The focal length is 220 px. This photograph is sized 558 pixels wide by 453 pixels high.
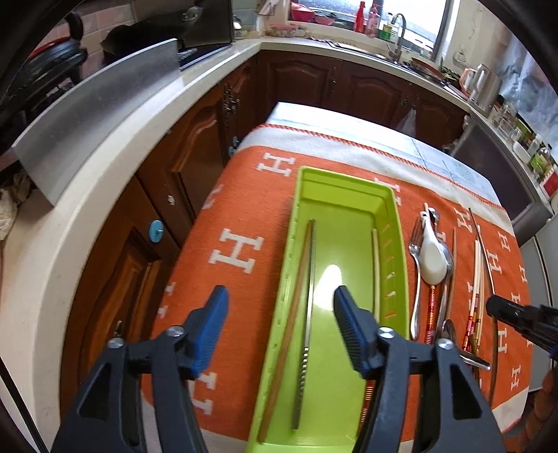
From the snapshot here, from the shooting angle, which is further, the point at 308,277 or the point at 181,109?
the point at 181,109

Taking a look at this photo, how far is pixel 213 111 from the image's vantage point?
0.446 metres

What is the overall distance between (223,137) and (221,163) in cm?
7.7

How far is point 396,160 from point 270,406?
423mm

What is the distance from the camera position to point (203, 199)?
50.0 centimetres

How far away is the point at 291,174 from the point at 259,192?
0.057 m

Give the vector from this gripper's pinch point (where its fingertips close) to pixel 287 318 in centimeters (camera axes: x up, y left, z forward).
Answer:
(-4.2, -1.0, 6.0)

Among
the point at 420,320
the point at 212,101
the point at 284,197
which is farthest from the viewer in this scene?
the point at 212,101

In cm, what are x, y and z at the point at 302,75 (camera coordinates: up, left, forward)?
(70.4, -10.8, 74.3)

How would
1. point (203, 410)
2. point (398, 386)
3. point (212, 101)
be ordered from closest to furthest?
1. point (398, 386)
2. point (203, 410)
3. point (212, 101)

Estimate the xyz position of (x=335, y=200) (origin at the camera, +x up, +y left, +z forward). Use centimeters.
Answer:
(4.6, -7.3, 26.5)

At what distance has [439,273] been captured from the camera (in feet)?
0.689

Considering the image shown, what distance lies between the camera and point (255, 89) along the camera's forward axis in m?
0.795

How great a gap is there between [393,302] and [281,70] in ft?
3.187

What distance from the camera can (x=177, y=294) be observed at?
20.5 centimetres

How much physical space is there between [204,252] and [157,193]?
0.526 feet

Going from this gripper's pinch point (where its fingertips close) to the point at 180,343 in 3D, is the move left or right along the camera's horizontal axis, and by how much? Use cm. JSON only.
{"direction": "left", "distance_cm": 3.6}

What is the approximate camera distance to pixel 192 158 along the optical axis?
40.9cm

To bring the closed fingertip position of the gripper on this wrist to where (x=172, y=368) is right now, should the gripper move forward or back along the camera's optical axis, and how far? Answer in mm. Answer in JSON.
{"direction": "back", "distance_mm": 77}

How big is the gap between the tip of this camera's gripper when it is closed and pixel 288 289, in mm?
76

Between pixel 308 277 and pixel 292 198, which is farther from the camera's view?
pixel 292 198

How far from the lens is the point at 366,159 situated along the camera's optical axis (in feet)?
1.085

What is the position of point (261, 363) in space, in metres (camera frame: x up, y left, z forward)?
(-0.116, 0.015, 0.170)

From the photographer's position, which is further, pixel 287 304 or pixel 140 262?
pixel 140 262

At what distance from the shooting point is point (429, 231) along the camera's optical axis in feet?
0.804

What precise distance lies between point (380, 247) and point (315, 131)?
25.8 cm

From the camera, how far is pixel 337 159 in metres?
0.323
